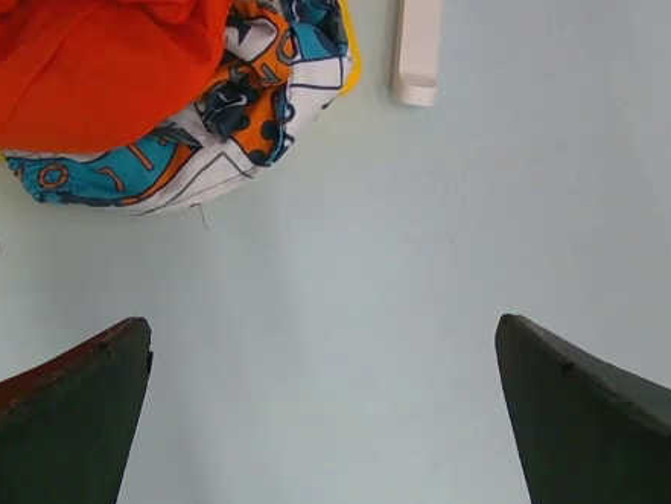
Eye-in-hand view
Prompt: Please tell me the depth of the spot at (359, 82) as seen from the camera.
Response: 45.5 centimetres

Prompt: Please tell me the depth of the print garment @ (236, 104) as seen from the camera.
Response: 35.9 centimetres

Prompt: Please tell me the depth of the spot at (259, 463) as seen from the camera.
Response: 41.0 centimetres

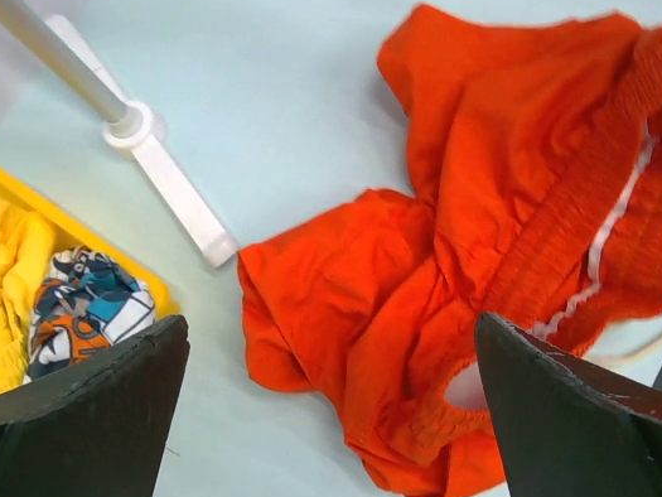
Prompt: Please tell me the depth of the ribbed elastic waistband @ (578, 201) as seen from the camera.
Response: 37.0 centimetres

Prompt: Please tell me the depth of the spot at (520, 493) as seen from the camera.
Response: 11.1 centimetres

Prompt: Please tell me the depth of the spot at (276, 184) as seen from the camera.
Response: 47.8 centimetres

